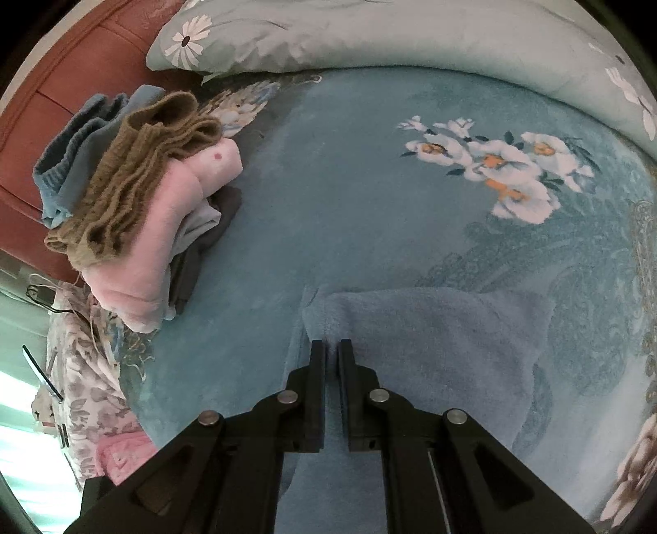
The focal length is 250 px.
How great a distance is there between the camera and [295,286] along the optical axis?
0.228m

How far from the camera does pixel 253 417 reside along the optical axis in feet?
0.215

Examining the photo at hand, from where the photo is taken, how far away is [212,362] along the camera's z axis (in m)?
0.237

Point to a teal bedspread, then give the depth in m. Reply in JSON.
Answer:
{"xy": [349, 197], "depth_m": 0.238}

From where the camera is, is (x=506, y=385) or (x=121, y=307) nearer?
(x=506, y=385)

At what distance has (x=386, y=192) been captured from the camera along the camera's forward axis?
0.225 m

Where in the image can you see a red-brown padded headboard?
(61, 95)

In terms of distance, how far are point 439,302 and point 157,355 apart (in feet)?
1.112

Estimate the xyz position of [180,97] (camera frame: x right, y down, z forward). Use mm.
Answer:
(-133, -167, 155)

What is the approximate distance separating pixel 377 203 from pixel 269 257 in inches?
4.67

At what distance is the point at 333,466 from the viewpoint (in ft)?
0.478

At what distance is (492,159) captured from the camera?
7.52 inches

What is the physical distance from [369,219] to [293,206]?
86 millimetres

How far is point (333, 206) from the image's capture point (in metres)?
0.241

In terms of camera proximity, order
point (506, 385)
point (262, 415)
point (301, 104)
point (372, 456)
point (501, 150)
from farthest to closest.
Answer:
1. point (301, 104)
2. point (501, 150)
3. point (372, 456)
4. point (506, 385)
5. point (262, 415)

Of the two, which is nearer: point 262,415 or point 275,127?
point 262,415

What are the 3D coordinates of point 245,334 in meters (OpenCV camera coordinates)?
(-0.078, 0.053, 0.231)

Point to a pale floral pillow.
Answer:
(369, 37)

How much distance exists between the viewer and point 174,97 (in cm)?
15.1

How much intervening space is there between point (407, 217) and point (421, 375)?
13.3 centimetres
